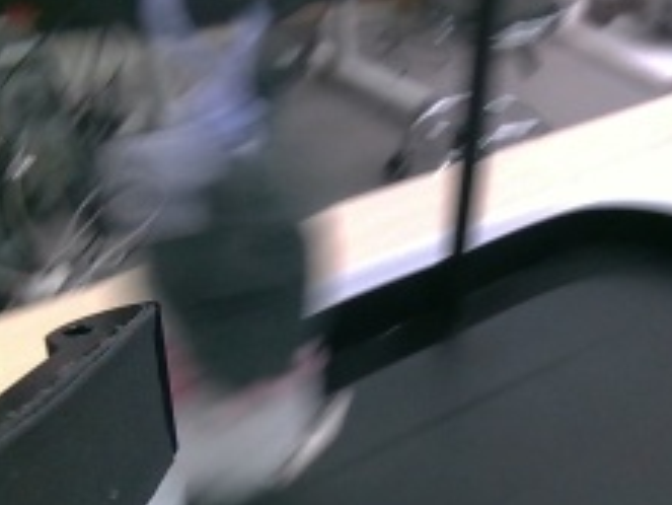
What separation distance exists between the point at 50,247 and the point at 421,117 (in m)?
0.890

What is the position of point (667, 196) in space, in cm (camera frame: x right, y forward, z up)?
(21.0, 39.8, 3.6)

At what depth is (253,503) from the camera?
9.64 inches

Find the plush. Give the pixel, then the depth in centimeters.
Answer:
[232, 281], 18.2 centimeters

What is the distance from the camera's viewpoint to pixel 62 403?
6.6 centimetres

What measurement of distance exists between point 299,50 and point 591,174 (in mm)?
1850

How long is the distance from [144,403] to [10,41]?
1617mm

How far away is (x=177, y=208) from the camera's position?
0.171 metres

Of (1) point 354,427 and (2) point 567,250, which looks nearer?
(1) point 354,427

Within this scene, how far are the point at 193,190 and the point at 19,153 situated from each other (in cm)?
138.8

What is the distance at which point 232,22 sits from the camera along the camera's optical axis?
16.9cm

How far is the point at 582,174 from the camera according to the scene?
42.7 cm

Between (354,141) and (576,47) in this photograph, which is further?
(576,47)

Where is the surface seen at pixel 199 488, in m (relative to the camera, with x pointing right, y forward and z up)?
(-0.046, 0.226, -0.080)

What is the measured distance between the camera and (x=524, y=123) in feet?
5.369

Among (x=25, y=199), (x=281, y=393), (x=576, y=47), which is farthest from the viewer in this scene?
(x=576, y=47)

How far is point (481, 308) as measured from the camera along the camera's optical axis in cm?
32.2

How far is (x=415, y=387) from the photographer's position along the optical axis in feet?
0.940
